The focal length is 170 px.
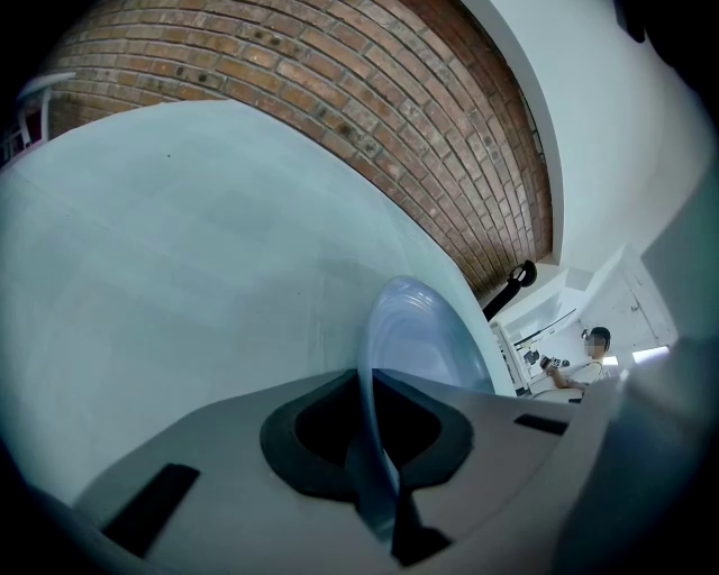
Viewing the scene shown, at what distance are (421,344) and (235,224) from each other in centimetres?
20.7

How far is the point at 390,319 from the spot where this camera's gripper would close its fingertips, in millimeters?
52

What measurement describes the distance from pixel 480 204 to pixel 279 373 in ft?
2.997

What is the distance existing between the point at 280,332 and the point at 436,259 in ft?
1.744

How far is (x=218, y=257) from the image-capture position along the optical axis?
94 millimetres

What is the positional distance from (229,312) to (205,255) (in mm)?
44

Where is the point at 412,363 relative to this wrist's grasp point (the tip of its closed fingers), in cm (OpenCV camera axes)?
(4.2, 2.1, 4.1)

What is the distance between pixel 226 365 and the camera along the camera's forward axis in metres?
0.069

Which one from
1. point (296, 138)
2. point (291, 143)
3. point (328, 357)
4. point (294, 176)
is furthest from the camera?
point (296, 138)

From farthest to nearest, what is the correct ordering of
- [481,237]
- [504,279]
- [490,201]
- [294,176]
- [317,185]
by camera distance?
[504,279] → [481,237] → [490,201] → [317,185] → [294,176]

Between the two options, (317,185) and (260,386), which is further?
(317,185)

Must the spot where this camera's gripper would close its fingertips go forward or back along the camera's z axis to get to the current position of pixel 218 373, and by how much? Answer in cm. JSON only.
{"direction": "back", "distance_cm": 4.5}

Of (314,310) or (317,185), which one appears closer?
(314,310)

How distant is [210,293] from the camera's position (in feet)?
0.266

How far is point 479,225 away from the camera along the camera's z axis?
721mm

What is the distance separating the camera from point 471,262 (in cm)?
92.8

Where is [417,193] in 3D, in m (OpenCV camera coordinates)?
(0.220, -0.360, 0.592)

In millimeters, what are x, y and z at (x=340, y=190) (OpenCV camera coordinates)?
(-39, -189, 305)

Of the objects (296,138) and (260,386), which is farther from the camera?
(296,138)

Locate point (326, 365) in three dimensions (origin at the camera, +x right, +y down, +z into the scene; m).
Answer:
(-0.023, 0.055, 0.109)

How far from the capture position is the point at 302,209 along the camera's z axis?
18.7 cm

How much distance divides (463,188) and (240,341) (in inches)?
32.37

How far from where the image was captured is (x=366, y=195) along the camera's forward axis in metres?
0.402

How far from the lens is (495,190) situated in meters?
0.576

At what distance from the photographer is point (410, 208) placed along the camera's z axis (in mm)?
639

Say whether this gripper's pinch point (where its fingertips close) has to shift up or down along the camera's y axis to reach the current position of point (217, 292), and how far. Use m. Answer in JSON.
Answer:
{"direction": "up", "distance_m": 0.050}

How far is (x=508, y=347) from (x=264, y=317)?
64.45 inches
